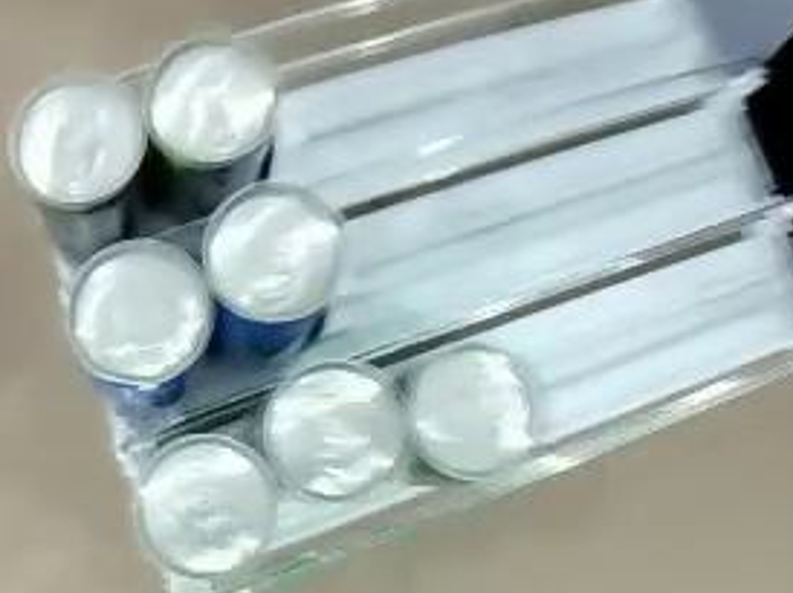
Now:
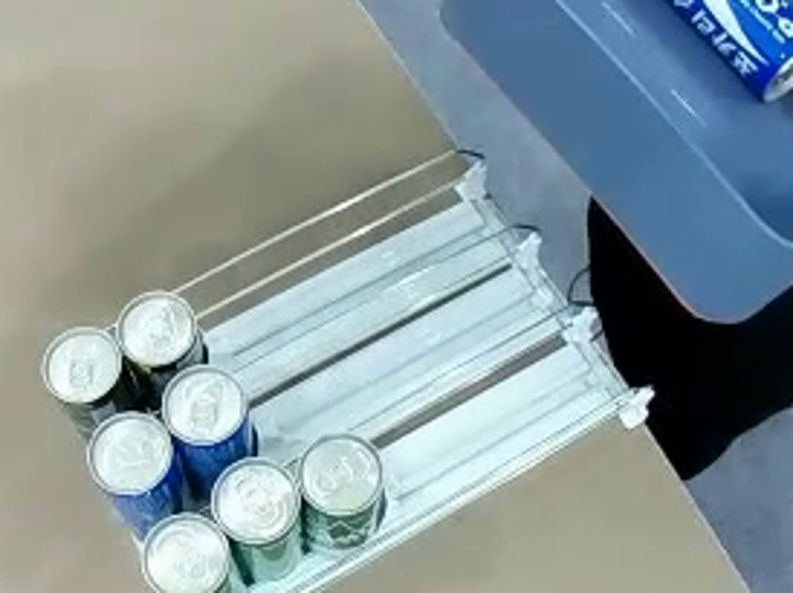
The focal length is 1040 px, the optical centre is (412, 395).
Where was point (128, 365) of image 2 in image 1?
[154, 153]
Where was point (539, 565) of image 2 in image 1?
[664, 535]
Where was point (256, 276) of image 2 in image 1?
[347, 33]
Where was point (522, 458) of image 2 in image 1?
[672, 382]
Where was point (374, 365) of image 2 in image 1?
[498, 204]
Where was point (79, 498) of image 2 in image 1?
[30, 322]
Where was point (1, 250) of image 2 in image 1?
out of view
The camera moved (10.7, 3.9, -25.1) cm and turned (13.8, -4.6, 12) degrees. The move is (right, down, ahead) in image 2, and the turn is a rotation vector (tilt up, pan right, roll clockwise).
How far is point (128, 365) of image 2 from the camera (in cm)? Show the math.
Match in image 1: (154, 153)
Lens distortion: too large to triangulate
Estimated depth ≈ 66.1 cm
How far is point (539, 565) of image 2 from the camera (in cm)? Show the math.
Match in image 1: (664, 535)
Lens distortion: small
Corrected for the turn = (664, 535) rotated by (-13.8, 4.6, -12) degrees = (825, 738)
Disparity in x = 825 − 539 = 286 px
Pixels from centre = 825 − 412 = 413 px
Depth = (focal length × move right − pixels from centre × move ahead) ÷ disparity = (1040 × 10.7 − 413 × (-25.1)) ÷ 286 = (11128 − (-10366.3)) ÷ 286 = 21494.3 ÷ 286 = 75.2 cm
